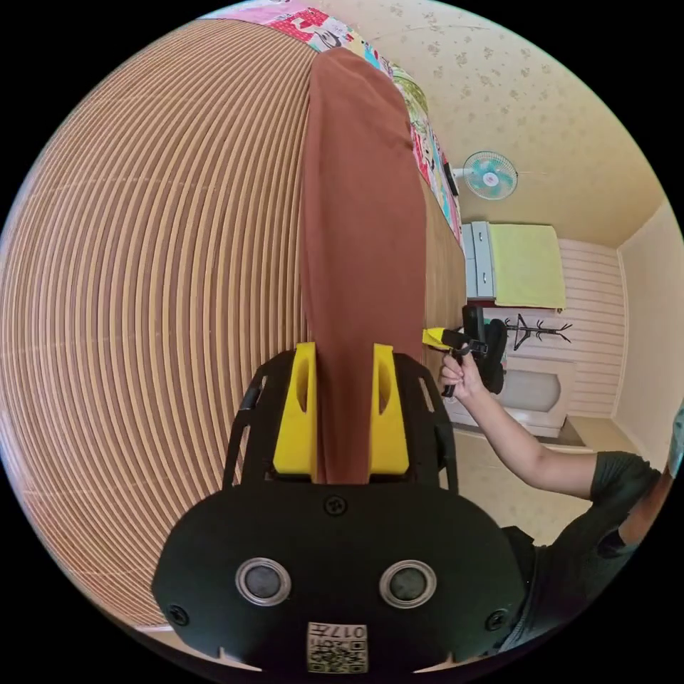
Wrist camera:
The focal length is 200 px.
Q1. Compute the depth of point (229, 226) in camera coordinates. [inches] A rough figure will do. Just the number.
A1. 3

